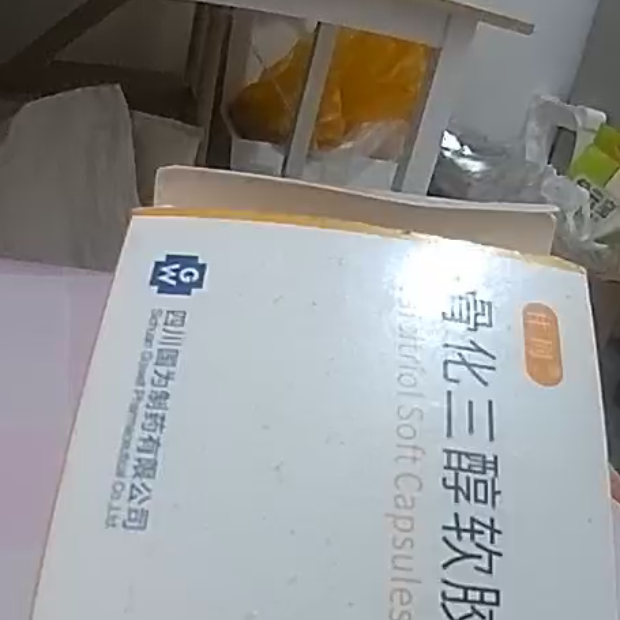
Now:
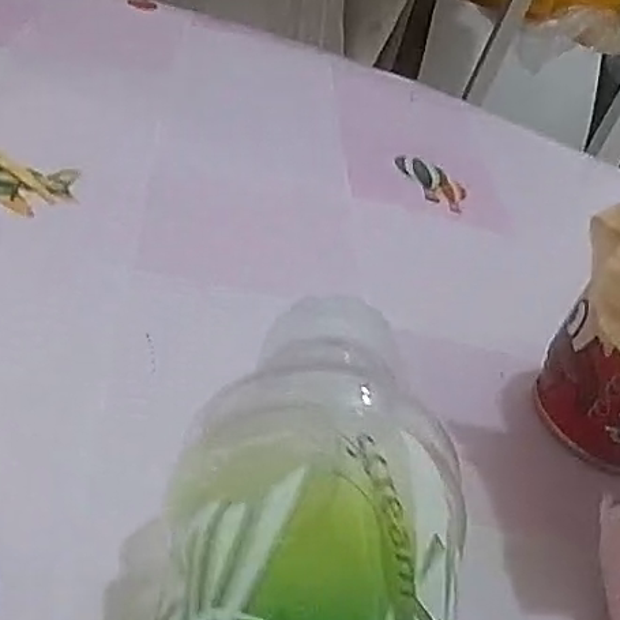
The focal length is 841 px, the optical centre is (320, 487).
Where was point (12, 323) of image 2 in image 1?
out of view
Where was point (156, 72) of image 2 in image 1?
out of view
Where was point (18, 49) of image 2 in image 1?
out of view
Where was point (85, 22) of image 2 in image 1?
out of view
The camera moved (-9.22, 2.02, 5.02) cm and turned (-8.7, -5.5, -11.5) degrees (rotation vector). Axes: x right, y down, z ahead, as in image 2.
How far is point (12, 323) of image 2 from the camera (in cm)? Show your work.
Same point in image 1: out of view, so can't triangulate
Depth ≈ 25.6 cm
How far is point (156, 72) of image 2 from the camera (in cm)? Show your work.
Same point in image 1: out of view, so can't triangulate
Depth ≈ 42.1 cm
